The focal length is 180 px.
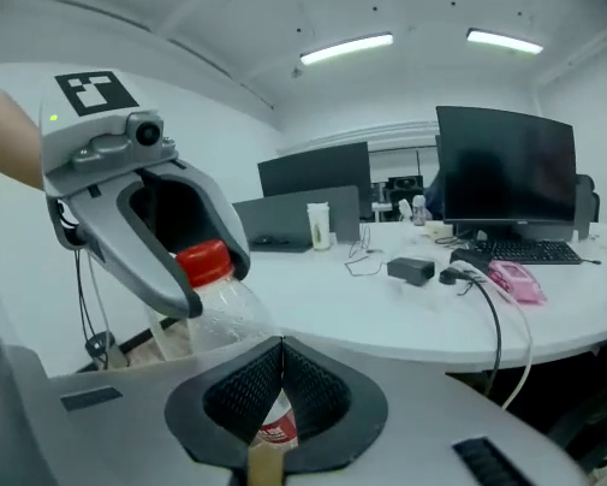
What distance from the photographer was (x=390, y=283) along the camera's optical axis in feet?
1.372

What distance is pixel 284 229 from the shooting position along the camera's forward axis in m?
0.907

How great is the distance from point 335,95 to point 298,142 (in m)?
1.115

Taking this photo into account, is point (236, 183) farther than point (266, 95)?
No

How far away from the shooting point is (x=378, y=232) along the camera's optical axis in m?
0.977

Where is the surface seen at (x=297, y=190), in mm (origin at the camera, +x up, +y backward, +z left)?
(282, -960, 31)

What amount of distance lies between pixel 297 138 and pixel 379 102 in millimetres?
1615

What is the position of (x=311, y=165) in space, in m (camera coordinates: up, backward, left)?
(0.397, -0.893, -0.046)

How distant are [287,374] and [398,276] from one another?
35.2 cm

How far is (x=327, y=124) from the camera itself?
2990 mm

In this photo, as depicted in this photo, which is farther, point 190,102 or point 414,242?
point 190,102

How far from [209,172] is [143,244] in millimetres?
2203

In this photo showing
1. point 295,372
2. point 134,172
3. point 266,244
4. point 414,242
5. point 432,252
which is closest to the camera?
point 295,372

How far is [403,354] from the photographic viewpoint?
0.735ft

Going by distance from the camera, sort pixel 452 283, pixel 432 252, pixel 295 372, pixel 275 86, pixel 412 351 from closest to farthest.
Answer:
pixel 295 372 < pixel 412 351 < pixel 452 283 < pixel 432 252 < pixel 275 86

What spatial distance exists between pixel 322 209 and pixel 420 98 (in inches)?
132.01

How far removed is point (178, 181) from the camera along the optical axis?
0.121m

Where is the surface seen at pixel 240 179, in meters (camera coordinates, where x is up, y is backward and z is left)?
(0.880, -2.355, 0.856)

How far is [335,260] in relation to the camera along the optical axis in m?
0.627

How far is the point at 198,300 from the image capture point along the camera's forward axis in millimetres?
95

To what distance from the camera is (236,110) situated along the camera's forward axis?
2.248 m

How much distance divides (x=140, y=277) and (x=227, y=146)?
2.581 metres

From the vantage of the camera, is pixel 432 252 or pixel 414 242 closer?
pixel 432 252
